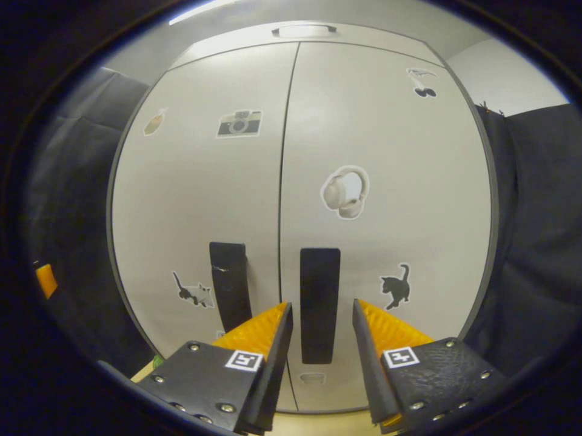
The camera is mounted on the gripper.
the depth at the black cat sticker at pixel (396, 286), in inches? About 6 inches.
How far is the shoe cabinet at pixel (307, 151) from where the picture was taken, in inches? It's about 7 inches away.
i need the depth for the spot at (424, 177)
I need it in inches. It's roughly 6 inches from the lens.
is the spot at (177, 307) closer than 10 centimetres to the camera Nope
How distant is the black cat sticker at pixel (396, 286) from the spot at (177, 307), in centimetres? The distance is about 25 centimetres.
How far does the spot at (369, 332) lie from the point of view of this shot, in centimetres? I'd say 9 centimetres.
